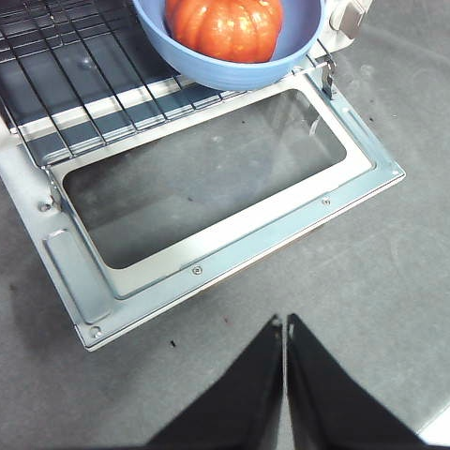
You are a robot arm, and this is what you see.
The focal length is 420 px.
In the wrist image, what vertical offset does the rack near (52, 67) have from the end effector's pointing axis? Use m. 0.07 up
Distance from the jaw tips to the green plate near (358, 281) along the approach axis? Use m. Green plate not found
